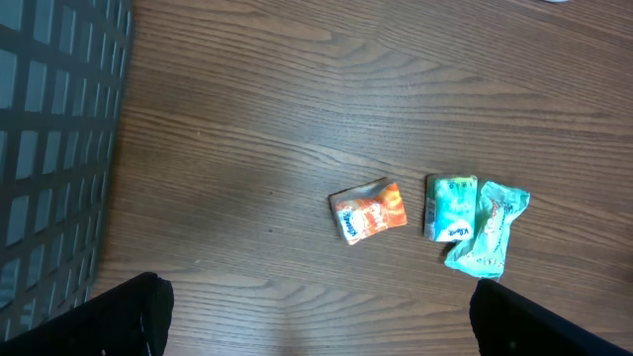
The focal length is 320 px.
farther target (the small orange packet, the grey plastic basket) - the small orange packet
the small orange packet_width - 0.076 m
